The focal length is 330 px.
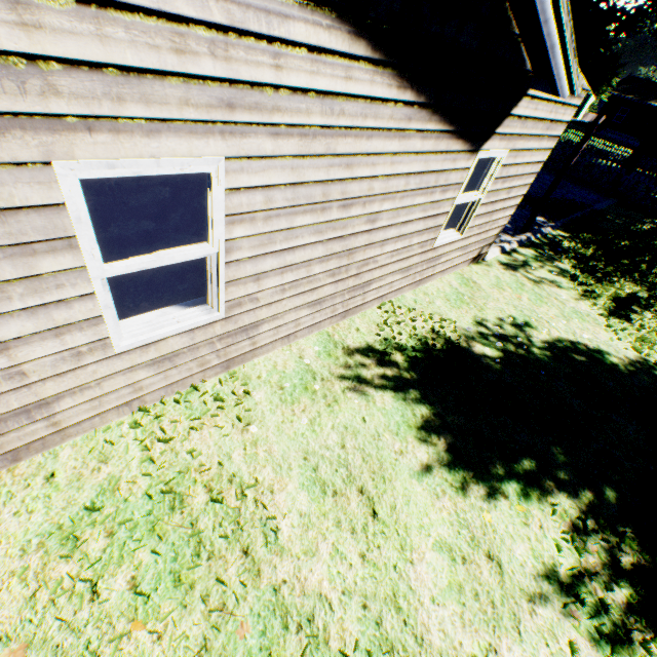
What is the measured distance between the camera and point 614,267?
9688 mm

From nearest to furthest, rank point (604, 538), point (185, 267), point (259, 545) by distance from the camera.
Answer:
1. point (259, 545)
2. point (604, 538)
3. point (185, 267)

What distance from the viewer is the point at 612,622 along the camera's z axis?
10.1 feet

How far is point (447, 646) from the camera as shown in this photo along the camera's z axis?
8.85ft

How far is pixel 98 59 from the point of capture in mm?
1697

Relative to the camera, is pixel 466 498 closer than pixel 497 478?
Yes

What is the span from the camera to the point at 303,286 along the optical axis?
4086 millimetres

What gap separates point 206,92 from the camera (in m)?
2.11

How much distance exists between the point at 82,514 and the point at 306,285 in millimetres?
3093

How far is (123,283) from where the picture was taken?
4.90m

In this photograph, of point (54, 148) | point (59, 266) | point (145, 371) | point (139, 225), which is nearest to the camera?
point (54, 148)

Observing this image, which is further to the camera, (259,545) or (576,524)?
(576,524)

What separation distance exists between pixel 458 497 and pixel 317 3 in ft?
14.9

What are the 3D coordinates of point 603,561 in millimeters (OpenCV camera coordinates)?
(2900, 2455, 3469)

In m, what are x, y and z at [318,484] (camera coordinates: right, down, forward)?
(-0.10, 1.62, 3.41)

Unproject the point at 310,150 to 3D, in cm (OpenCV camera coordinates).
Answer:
(-16, -157, 289)

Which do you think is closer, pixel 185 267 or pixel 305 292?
pixel 305 292

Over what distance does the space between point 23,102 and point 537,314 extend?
26.0 ft

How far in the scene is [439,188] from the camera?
4727 millimetres

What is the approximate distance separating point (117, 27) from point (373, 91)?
6.63 feet

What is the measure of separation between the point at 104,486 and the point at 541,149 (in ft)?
27.7

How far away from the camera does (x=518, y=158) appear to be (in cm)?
584

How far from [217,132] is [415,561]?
3.98m
